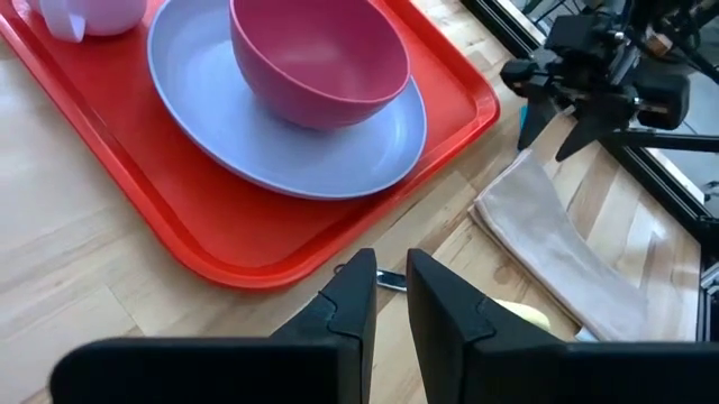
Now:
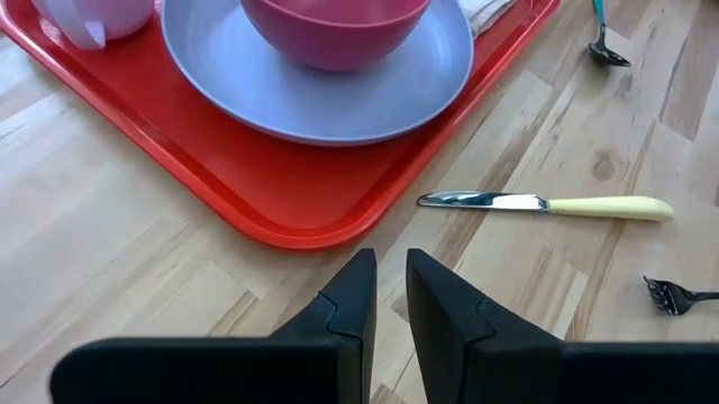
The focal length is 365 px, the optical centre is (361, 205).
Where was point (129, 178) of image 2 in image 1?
[63, 172]
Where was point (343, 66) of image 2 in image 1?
[310, 126]
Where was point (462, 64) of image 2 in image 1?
[413, 150]
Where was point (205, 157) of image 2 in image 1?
[152, 172]
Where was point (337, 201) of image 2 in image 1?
[274, 246]
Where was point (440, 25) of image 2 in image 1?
[402, 113]
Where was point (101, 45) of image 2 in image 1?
[78, 39]
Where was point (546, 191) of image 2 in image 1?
hidden
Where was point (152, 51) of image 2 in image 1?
[128, 57]
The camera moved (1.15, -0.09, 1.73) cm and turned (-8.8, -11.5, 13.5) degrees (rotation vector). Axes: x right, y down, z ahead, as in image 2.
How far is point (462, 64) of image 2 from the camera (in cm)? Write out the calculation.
Same point in image 1: (413, 150)
Lens distortion: small
Without the rotation = (413, 150) rotated by (8.8, 11.5, -13.5) degrees = (471, 66)
Shift in x = 471 − 462 = 9 px, too small to triangulate
Estimated depth ≈ 30.6 cm
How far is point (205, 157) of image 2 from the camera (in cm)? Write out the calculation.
Same point in image 1: (152, 172)
Lens distortion: small
Without the rotation = (152, 172) rotated by (8.8, 11.5, -13.5) degrees = (230, 159)
Shift in x = 230 − 205 = 25 px
Pixels from centre = 230 − 361 = -131 px
Depth = (focal length × move right − pixels from centre × move ahead) ÷ shift = (365 × 1.15 − (-131) × 1.73) ÷ 25 = (419.75 − (-226.63)) ÷ 25 = 646.38 ÷ 25 = 25.9 cm
